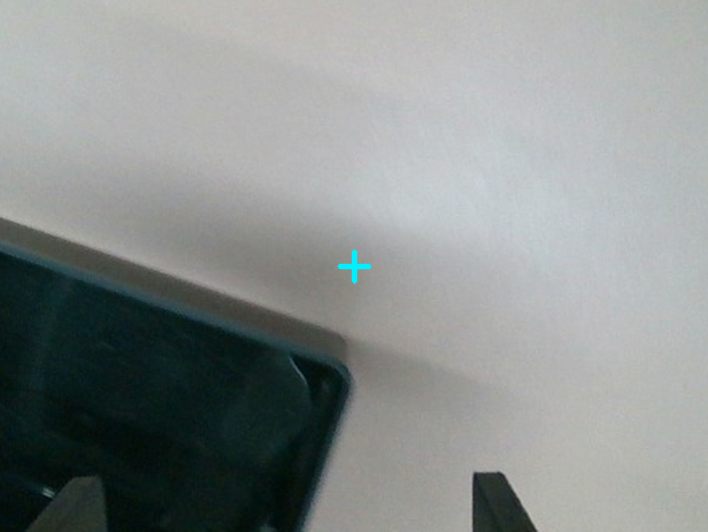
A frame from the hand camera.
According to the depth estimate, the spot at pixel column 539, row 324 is 398 mm from the camera.
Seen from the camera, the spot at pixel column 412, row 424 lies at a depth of 409 mm.
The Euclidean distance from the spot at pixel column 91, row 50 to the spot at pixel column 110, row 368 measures 212 mm.
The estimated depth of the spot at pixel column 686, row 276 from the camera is 389 mm.
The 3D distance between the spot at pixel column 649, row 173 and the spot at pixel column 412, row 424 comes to 216 mm.
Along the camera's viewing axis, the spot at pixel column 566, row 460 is 404 mm out.
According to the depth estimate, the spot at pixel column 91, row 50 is 401 mm from the camera.
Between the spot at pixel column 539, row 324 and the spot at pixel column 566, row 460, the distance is 89 mm.
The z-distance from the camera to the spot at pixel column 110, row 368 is 418 mm.
